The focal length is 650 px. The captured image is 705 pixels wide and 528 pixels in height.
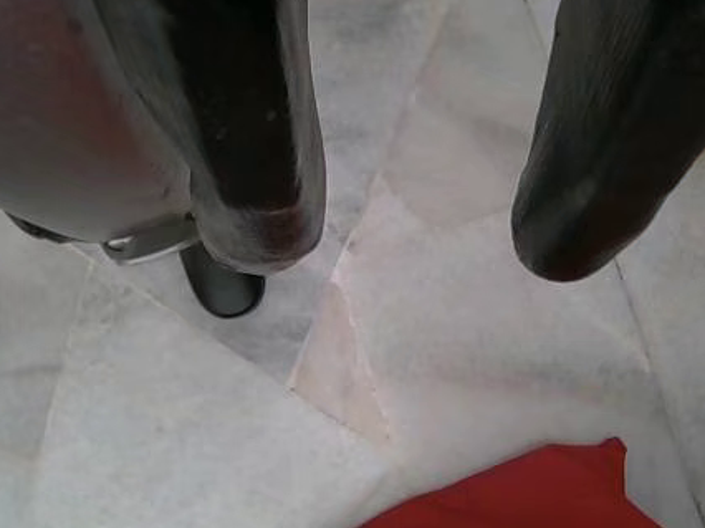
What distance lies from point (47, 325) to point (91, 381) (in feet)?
0.210

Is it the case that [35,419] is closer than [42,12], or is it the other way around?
[42,12]

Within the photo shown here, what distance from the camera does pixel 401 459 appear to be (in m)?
0.591

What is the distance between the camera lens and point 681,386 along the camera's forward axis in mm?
619

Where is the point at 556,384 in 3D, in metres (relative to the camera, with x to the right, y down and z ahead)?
(0.192, 0.114, 0.609)

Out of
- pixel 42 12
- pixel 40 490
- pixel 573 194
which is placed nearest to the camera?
pixel 573 194

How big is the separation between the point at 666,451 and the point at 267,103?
65.7 centimetres

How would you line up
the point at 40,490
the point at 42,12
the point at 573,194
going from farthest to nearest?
1. the point at 40,490
2. the point at 42,12
3. the point at 573,194

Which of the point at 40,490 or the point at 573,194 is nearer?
the point at 573,194

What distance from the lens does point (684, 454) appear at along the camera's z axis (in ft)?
2.006

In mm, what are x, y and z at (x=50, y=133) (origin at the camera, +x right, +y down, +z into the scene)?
(-66, -29, 143)

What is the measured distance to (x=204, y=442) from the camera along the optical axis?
22.91 inches

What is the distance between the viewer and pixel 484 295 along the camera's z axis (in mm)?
614

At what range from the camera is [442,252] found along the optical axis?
2.023 ft

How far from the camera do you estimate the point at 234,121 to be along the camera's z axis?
0.062 meters

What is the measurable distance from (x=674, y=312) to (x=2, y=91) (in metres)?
0.635

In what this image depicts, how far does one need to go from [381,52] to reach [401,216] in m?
0.163

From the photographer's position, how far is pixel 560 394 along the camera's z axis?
608mm

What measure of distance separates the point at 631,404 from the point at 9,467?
566 millimetres

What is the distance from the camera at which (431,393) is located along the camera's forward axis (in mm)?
600

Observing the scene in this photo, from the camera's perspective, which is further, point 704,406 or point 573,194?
point 704,406

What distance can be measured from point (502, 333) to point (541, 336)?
0.127ft

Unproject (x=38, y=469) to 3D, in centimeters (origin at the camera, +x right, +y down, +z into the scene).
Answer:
(-27.3, 17.9, 56.8)
